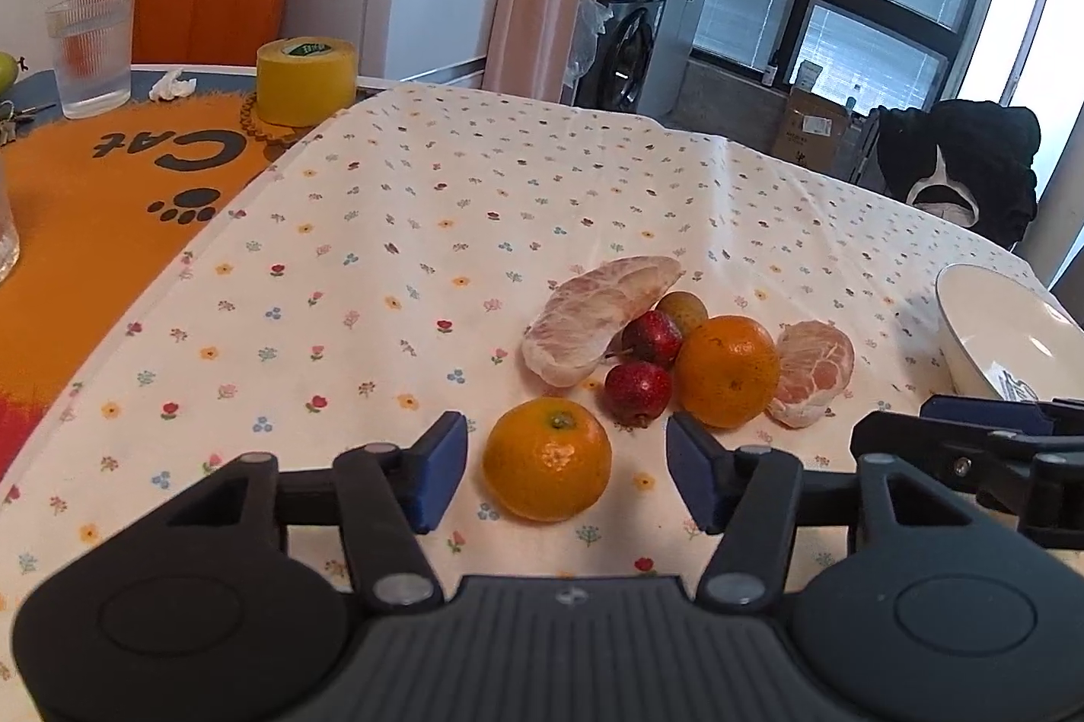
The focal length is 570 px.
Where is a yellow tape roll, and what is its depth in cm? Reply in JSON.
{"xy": [304, 78], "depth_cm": 34.9}
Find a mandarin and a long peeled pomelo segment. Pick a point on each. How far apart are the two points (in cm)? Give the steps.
Mandarin: at (547, 469), depth ≈ 15.6 cm
Long peeled pomelo segment: at (597, 316), depth ≈ 22.1 cm
Gap in the image plane ≈ 4.4 cm
Depth gap = 22.1 - 15.6 = 6.5 cm
Total distance = sqrt(gap in the image plane^2 + depth gap^2) = sqrt(4.4^2 + 6.5^2) = 7.8 cm
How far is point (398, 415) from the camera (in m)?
0.176
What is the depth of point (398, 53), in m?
0.858
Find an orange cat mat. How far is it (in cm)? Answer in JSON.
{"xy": [119, 183], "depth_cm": 26.5}
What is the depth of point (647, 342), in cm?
22.3
